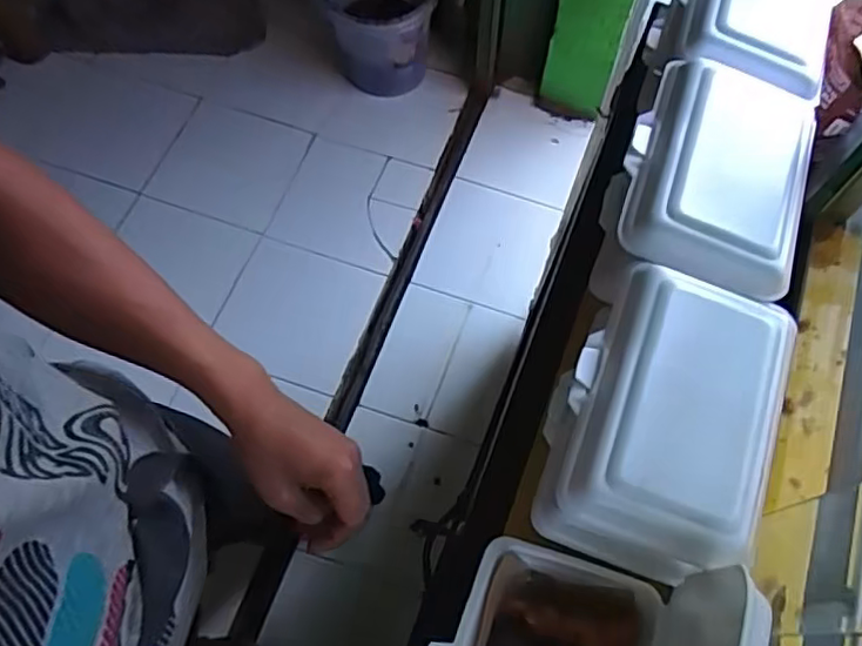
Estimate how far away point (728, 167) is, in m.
0.50
